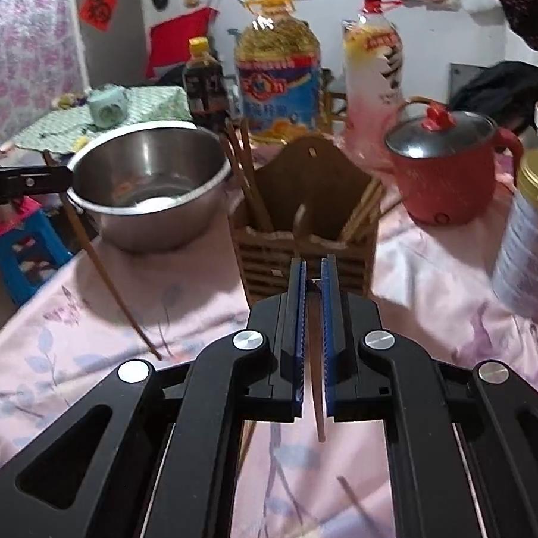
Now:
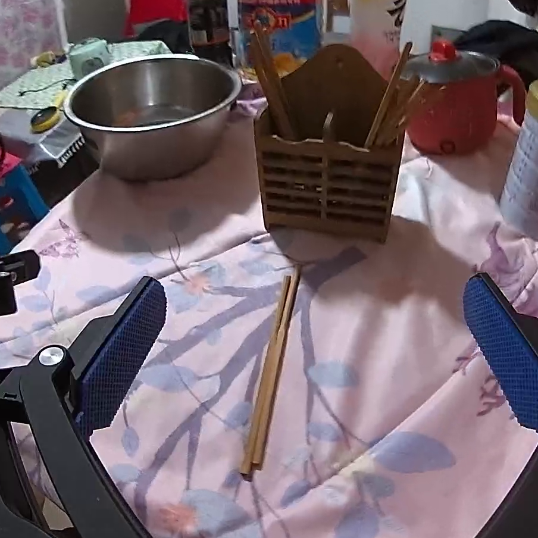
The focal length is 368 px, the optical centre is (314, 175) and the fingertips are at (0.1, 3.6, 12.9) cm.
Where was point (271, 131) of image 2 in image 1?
[247, 222]
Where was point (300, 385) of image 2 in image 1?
[264, 463]
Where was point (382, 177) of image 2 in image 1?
[355, 270]
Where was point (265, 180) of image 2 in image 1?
[244, 268]
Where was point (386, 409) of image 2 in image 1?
[341, 491]
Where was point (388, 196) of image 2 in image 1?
[362, 287]
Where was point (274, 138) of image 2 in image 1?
[247, 231]
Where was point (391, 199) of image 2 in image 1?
[366, 288]
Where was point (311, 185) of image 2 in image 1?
[287, 274]
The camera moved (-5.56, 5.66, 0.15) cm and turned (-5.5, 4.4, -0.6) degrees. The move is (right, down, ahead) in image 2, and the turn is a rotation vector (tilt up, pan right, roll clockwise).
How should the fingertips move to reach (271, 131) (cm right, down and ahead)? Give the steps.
Match in image 1: (247, 222)
Lens distortion: small
Corrected for the turn = (247, 222) rotated by (5.5, -4.4, 0.6) degrees = (218, 186)
Shift in y = 186 − 131 = 55 px
Pixels from centre = 186 − 175 = 11 px
Depth = (focal length × move down − pixels from centre × move ahead) / shift = (368 × 5.66 − 11 × 0.15) / 55 = (2082.88 − 1.65) / 55 = 2081.23 / 55 = 37.8 cm
Right of the camera = (x − centre x) × depth / focal length = (271 − 314) × 37.8 / 368 = -4.4 cm
Down from the camera = (y − centre y) × depth / focal length = (131 − 175) × 37.8 / 368 = -4.5 cm
From the fingertips = (right, down, depth) − fingertips = (-4.4, -4.5, 37.8) − (0.1, 3.6, 12.9) = (-4.5, -8.1, 24.9) cm
Would the fingertips close on that exact spot? no
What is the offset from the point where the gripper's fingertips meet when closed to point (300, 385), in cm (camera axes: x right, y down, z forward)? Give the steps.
Match in image 1: (264, 463)
Lens distortion: too large to triangulate
Estimated depth ≈ 26.4 cm
Right of the camera ≈ -1.1 cm
Down from the camera ≈ 17.2 cm
From the fingertips = (right, down, depth) − fingertips = (-1.1, 17.2, 26.4) − (0.1, 3.6, 12.9) = (-1.2, 13.6, 13.5) cm
Would the fingertips close on that exact spot? no
